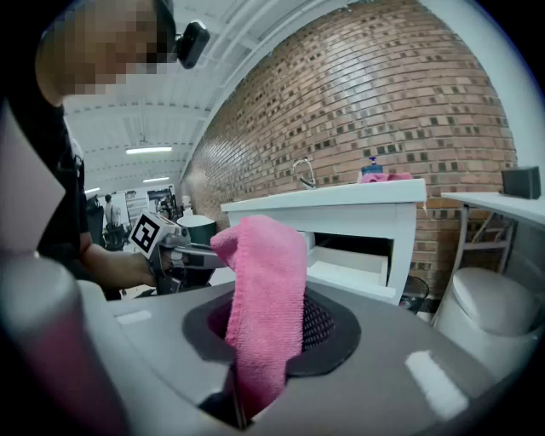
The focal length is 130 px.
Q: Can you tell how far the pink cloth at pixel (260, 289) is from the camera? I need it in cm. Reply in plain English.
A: The depth of the pink cloth at pixel (260, 289) is 7.7 centimetres.
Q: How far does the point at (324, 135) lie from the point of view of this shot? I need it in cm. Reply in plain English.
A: The point at (324, 135) is at a depth of 76.4 centimetres.
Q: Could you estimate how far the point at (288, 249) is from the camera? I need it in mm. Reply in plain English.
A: The distance between the lens and the point at (288, 249) is 95 millimetres.
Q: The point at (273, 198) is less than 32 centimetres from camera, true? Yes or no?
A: no
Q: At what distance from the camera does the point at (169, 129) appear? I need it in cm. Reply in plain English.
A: The distance between the lens and the point at (169, 129) is 239.5 centimetres.
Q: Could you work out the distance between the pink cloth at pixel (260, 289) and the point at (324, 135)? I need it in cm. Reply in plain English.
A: The point at (324, 135) lies at a distance from the pink cloth at pixel (260, 289) of about 97.8 centimetres.
